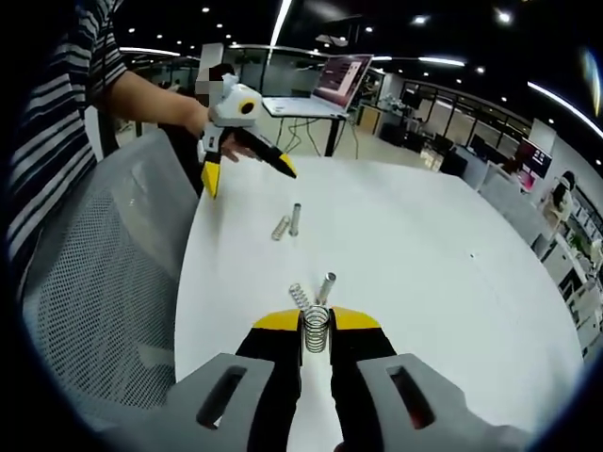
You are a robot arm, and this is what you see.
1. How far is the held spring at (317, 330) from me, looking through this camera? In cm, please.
11.1
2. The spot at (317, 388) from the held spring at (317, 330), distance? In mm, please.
116
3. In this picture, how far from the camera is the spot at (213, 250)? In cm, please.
28.0
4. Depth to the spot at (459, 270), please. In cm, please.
32.4
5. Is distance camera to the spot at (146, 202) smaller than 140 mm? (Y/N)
N
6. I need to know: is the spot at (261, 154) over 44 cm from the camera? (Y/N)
N
